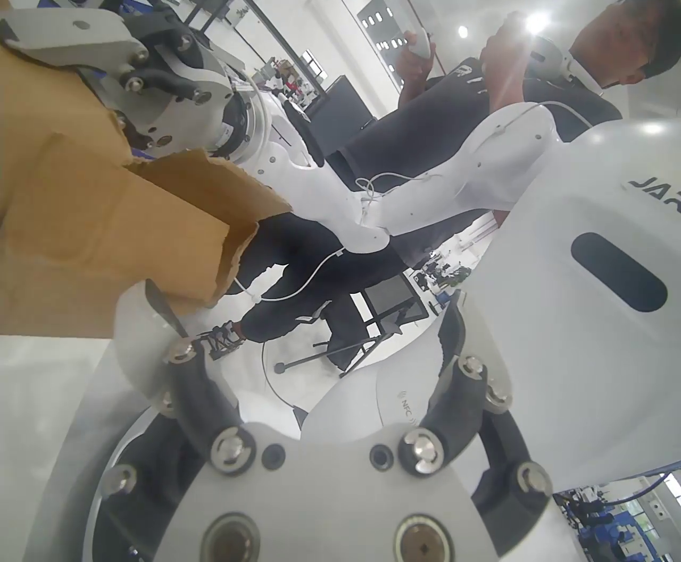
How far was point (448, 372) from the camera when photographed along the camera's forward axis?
8.9 cm

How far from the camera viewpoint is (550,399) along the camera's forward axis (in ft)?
0.62

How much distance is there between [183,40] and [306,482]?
0.20 m

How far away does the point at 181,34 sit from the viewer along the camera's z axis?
4.84 inches

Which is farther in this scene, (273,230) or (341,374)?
(341,374)

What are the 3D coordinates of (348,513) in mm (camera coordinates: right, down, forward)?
(3, 45, 47)

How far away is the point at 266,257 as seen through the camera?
88.6 centimetres

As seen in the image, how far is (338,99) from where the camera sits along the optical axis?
10.505 ft

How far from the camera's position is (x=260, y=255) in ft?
2.90

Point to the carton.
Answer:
(79, 228)

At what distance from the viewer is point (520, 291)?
0.22 metres

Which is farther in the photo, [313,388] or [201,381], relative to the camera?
[313,388]

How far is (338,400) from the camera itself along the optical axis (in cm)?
35.6

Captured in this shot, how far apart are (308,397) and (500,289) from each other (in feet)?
4.69

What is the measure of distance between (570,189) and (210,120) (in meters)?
0.28

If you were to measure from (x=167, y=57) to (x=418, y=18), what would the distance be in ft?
23.58

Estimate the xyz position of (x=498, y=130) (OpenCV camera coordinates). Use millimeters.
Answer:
(224, -200, 326)

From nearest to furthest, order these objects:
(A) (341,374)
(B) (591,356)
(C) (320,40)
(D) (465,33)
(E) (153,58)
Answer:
(E) (153,58), (B) (591,356), (A) (341,374), (D) (465,33), (C) (320,40)
